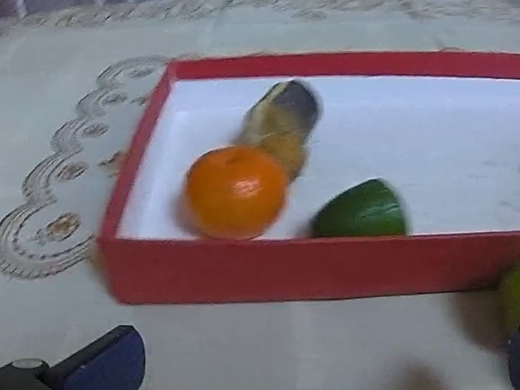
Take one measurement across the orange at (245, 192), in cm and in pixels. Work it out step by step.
Actual size ≈ 4.3 cm
Opposite edges: (183, 192), (286, 192)
Apparent size = 286 − 183 = 103 px
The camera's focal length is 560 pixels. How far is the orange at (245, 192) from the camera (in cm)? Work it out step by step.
Distance = focal length × actual size ÷ apparent size = 560 × 4.3 ÷ 103 = 23.4 cm
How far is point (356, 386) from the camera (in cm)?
17.8
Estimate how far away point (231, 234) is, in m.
0.228
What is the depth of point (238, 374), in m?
0.182
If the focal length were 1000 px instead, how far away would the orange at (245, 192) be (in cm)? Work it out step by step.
Distance = focal length × actual size ÷ apparent size = 1000 × 4.3 ÷ 103 = 41.7 cm
